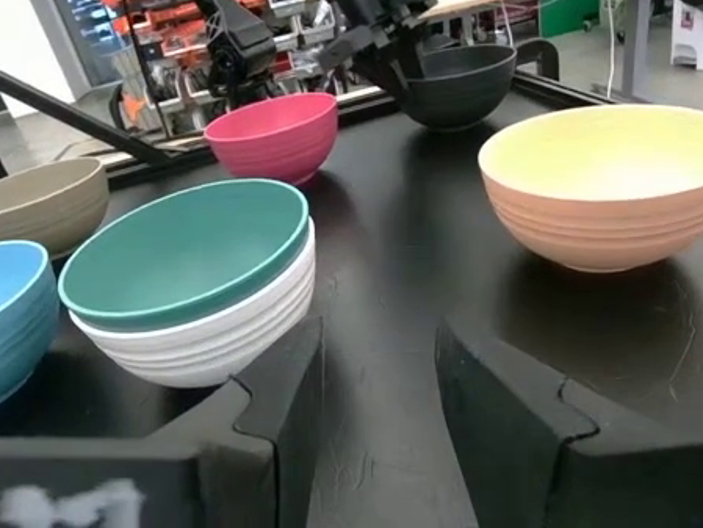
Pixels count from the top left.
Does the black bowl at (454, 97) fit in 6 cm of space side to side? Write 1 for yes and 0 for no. 0
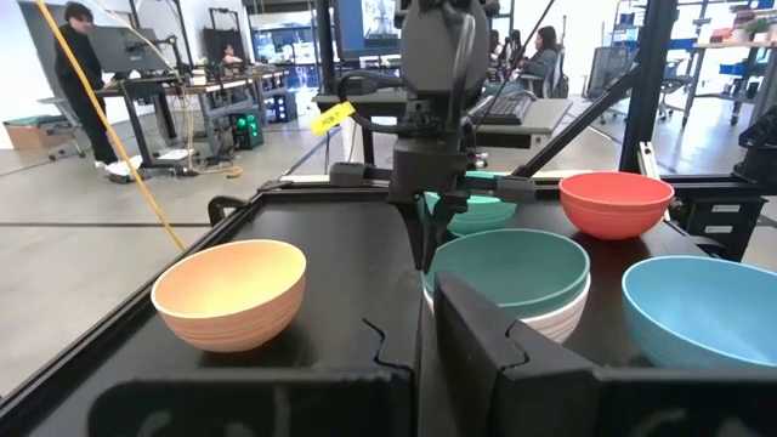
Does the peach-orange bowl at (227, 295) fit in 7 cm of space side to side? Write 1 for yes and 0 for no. 0
